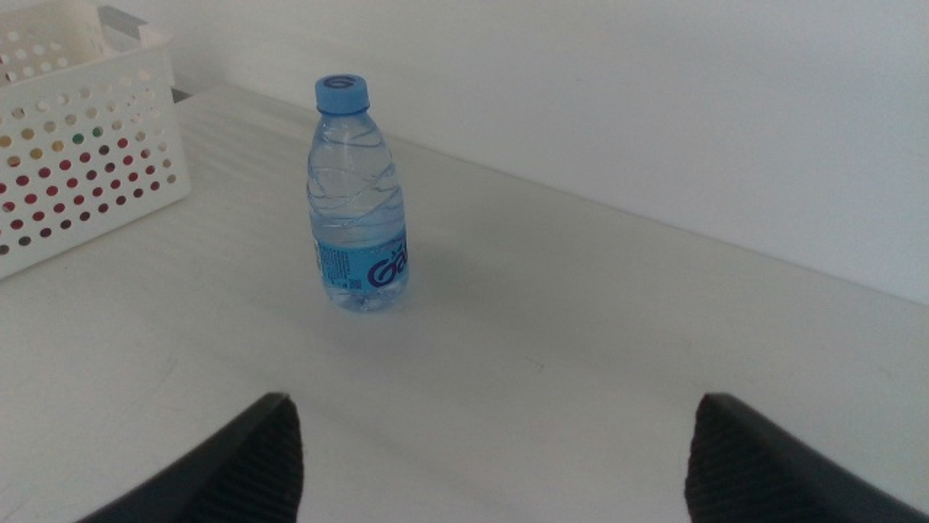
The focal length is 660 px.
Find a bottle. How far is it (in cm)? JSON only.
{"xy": [360, 204], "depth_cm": 42.0}
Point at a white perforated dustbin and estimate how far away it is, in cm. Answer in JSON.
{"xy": [80, 132], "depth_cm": 49.7}
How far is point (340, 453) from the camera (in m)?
0.386
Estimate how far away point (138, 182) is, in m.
0.557
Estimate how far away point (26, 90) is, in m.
0.449
